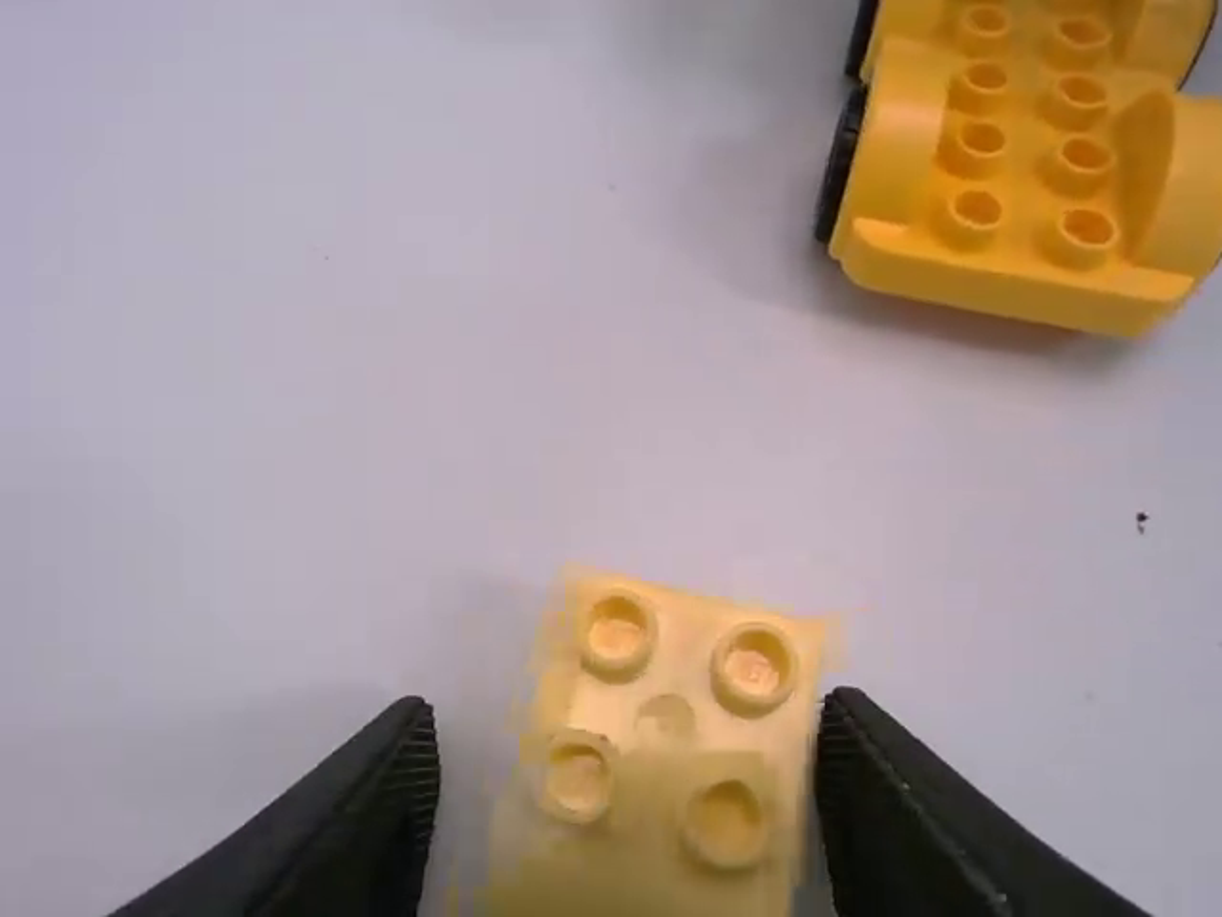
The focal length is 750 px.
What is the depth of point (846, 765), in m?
0.08
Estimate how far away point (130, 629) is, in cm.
11.0
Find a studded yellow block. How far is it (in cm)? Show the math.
Pixel: (655, 797)
Opposite edges: (522, 741), (808, 775)
Span in pixels = √((808 − 522)² + (775 − 741)²) = 288 px
True span ≈ 3.2 cm
Distance from the camera = focal length × true span ÷ span in pixels = 750 × 3.2 ÷ 288 = 8.3 cm
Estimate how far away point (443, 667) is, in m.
0.11
